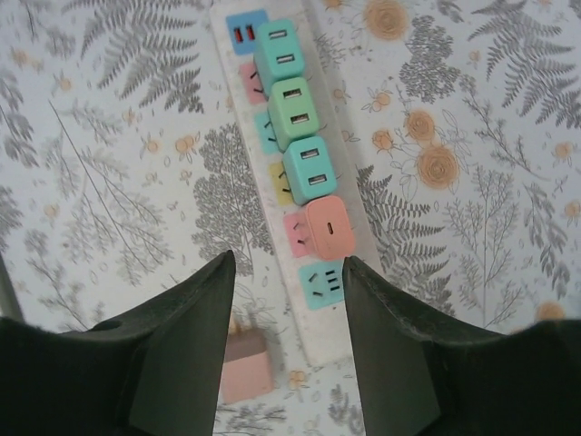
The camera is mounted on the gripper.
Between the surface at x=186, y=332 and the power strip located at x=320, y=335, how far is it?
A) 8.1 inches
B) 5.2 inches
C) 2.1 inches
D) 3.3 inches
A

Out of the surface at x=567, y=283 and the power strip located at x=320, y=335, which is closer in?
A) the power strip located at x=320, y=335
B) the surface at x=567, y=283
A

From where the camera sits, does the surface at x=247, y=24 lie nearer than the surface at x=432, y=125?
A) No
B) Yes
B

